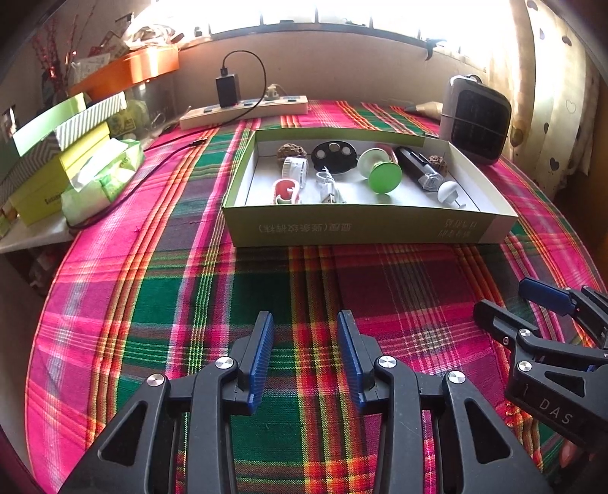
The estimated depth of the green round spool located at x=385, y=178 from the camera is 0.191 m.
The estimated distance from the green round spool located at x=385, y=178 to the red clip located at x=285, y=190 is 0.089 m.
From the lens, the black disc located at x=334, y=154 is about 0.220 m away.
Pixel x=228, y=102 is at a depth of 0.365 m.
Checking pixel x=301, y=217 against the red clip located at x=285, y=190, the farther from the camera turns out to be the red clip located at x=285, y=190.
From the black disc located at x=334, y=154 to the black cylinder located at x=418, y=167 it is 0.089 m.
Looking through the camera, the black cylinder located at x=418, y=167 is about 0.209 m away.
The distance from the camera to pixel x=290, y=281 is 0.148 m.
